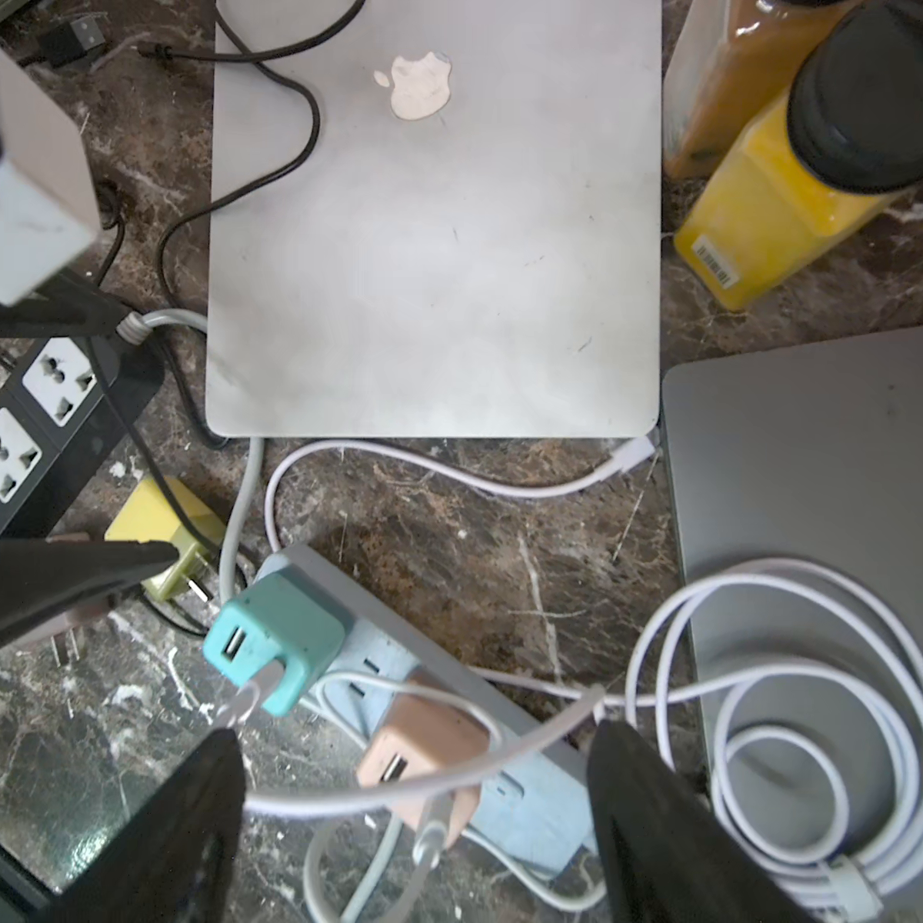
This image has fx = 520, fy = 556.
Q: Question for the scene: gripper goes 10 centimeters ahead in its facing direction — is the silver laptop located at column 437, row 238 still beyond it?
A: Yes.
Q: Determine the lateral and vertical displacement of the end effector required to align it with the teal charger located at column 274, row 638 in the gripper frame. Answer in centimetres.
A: 5.2 to the left, 4.7 down
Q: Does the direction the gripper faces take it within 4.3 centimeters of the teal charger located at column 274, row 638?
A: No.
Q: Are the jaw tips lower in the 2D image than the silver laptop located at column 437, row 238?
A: Yes.
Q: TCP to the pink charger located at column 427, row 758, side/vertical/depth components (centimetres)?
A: 0.2 to the right, 7.5 down, 5.3 forward
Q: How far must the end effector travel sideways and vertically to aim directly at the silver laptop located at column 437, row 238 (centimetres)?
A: 0.7 to the right, 6.6 up
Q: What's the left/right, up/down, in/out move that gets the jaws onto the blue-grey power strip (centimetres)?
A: 4.6 to the right, 12.8 down, 7.2 forward
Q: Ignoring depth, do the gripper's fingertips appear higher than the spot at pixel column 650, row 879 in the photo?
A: Yes.
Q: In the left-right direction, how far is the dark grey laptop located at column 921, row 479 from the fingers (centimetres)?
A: 19.7 to the right
